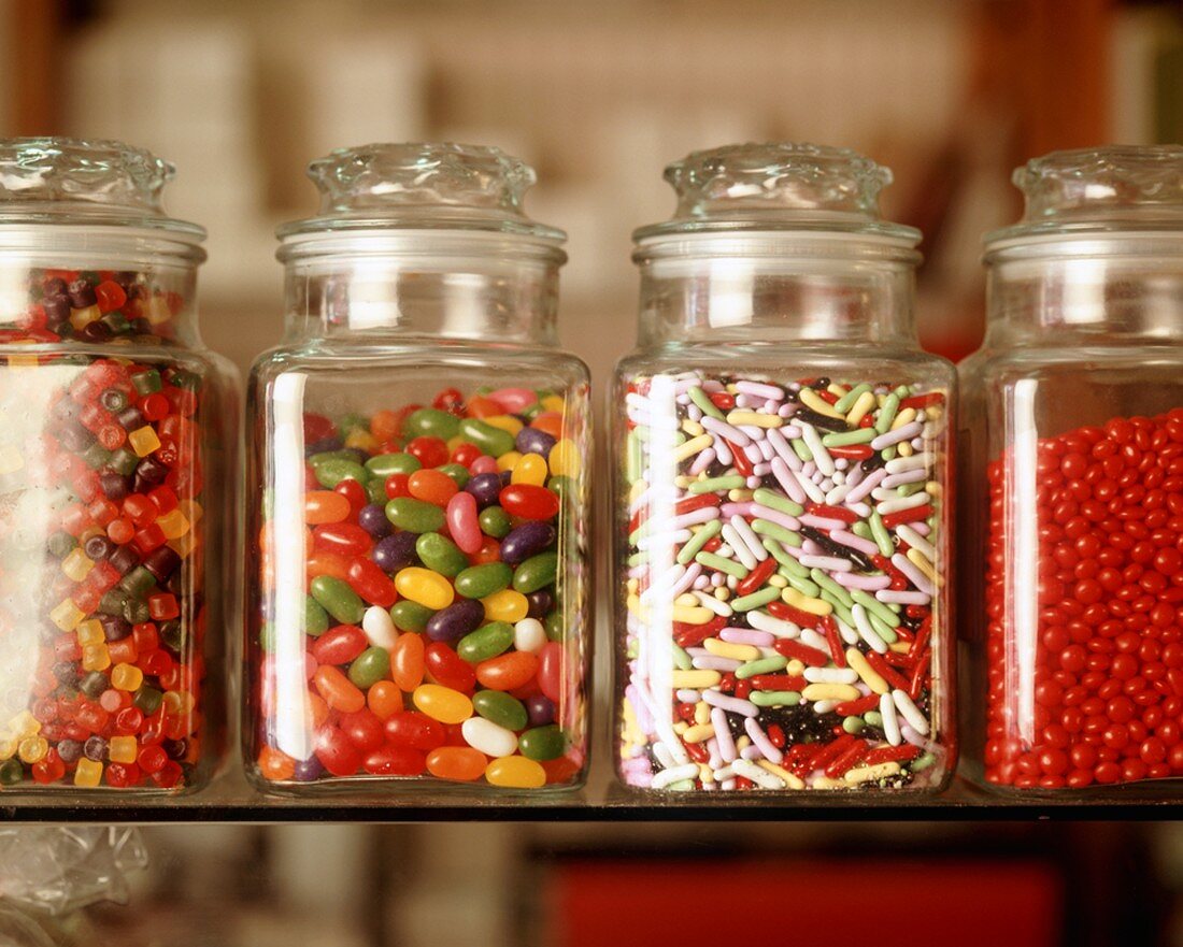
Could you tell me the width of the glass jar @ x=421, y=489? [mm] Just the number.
108
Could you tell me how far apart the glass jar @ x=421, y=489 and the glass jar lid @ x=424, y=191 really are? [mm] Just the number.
109
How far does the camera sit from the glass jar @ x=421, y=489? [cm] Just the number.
63.6
